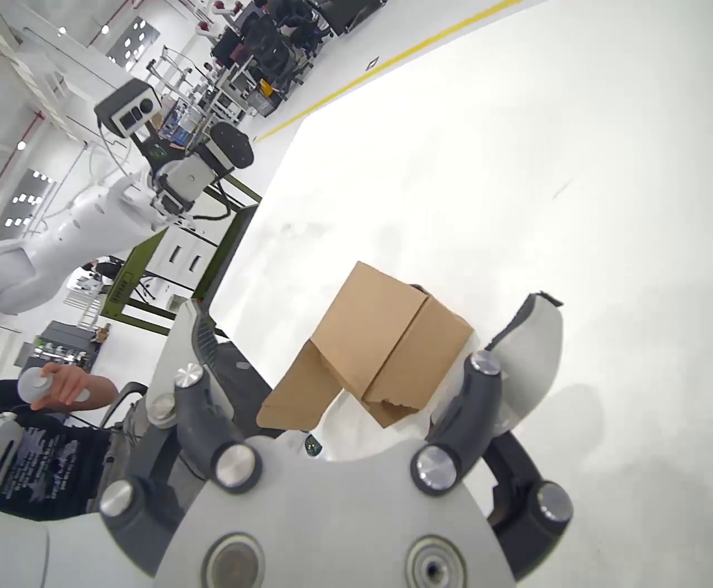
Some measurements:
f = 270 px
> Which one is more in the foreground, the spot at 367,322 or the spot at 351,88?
spot at 367,322
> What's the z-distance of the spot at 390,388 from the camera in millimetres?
189
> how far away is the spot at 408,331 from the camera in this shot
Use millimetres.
178
